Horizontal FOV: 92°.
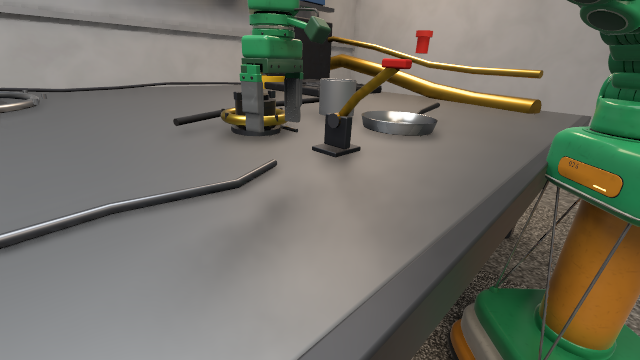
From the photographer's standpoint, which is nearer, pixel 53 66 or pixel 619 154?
pixel 619 154

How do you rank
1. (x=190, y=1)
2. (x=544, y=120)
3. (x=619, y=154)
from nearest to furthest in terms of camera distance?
(x=619, y=154) < (x=544, y=120) < (x=190, y=1)

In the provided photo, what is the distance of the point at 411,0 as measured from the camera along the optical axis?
380.3 cm

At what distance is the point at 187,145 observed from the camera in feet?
2.50

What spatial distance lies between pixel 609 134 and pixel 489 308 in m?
0.58

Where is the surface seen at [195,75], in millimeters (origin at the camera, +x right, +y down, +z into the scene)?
(-1216, -1021, 3009)

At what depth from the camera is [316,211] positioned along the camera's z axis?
0.46m

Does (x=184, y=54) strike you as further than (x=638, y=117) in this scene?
Yes

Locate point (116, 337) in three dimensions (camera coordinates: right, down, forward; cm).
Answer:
(-16.1, 12.4, 24.3)

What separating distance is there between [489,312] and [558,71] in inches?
121.97

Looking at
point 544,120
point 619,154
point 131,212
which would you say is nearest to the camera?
point 131,212

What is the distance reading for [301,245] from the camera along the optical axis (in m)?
0.38

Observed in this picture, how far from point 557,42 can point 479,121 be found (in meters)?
2.52

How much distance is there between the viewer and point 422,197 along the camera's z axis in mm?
531

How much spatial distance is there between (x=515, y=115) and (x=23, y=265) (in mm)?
1840

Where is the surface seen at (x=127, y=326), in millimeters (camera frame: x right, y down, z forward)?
(-158, 121, 253)

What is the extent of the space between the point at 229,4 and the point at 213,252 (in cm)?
334.7

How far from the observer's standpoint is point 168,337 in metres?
0.25

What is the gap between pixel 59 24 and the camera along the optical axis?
2.21m

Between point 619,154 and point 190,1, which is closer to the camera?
point 619,154

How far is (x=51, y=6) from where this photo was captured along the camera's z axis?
2.16m

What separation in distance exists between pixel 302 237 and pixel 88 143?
0.65 metres

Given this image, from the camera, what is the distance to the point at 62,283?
0.971 ft
